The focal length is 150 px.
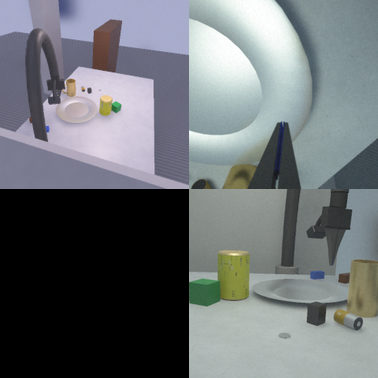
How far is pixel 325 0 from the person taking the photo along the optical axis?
4.77 inches

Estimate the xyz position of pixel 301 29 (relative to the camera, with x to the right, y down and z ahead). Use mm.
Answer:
(17, -58, 136)

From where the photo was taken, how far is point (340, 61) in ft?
0.48

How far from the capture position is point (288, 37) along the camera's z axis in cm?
12.8

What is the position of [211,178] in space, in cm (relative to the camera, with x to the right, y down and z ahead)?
(-13.2, 15.7, 30.0)

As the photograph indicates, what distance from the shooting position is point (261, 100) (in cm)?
18.0

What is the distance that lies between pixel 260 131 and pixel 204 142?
0.291 feet

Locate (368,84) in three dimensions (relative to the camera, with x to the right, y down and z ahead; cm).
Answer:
(9.1, -1.1, 15.8)

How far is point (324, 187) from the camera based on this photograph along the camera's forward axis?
147.3 cm

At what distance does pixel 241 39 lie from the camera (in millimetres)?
141

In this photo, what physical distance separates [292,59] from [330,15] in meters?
0.05

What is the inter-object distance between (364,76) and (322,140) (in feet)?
0.35

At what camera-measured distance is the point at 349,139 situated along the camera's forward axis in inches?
8.18

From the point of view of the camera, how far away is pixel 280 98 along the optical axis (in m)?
0.17

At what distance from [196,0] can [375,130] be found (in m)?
0.23

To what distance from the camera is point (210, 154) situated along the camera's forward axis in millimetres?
236

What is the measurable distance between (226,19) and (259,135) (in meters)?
0.14
